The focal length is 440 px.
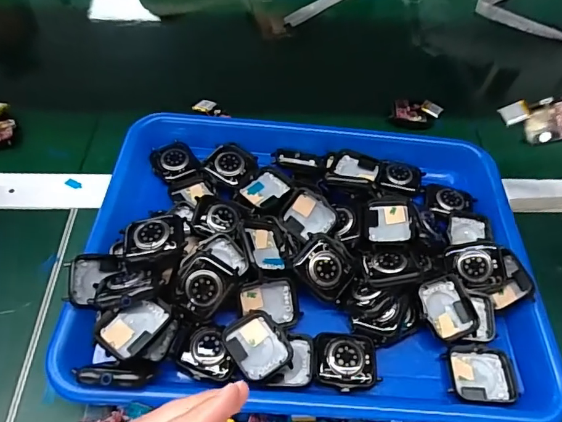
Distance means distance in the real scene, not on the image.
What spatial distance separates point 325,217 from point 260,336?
105 millimetres

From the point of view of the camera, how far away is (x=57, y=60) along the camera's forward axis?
135.6 centimetres

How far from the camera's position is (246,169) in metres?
0.371

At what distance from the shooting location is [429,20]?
0.784 metres

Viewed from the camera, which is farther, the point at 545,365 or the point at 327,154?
the point at 327,154

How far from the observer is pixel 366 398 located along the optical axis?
287 mm

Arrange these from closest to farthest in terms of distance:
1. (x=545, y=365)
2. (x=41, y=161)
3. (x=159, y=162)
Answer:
(x=545, y=365) → (x=159, y=162) → (x=41, y=161)

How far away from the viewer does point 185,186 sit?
0.375 m

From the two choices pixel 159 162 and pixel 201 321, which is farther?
pixel 159 162

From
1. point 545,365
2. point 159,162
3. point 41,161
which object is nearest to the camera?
point 545,365

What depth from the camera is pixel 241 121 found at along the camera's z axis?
430 millimetres

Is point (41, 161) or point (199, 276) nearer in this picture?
point (199, 276)

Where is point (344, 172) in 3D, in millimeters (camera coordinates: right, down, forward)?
(57, -34, 390)

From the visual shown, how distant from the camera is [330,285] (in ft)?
1.023

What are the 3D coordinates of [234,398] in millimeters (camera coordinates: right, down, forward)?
(-19, 76, 179)

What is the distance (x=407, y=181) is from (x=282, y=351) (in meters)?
0.191

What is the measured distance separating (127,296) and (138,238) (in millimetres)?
47

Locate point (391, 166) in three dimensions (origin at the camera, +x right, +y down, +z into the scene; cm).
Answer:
(9.9, -4.0, 39.4)

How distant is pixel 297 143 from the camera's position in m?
0.428

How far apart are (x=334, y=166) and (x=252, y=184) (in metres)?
0.079

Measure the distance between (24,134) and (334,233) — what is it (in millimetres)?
320

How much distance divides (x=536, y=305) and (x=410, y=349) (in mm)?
93

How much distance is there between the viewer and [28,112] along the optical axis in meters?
0.441
